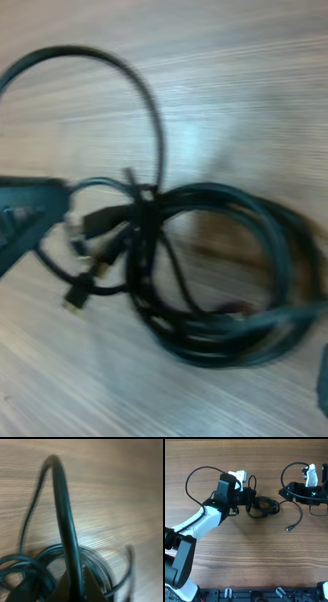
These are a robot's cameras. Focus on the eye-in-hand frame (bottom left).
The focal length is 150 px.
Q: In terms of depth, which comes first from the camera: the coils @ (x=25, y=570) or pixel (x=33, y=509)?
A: the coils @ (x=25, y=570)
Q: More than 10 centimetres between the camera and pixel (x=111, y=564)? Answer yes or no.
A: yes
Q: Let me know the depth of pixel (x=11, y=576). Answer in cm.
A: approx. 16.3 centimetres
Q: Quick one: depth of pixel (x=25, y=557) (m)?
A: approx. 0.169 metres
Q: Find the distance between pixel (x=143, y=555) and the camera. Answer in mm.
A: approx. 358 millimetres
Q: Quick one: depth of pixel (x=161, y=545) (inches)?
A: approx. 17.0 inches
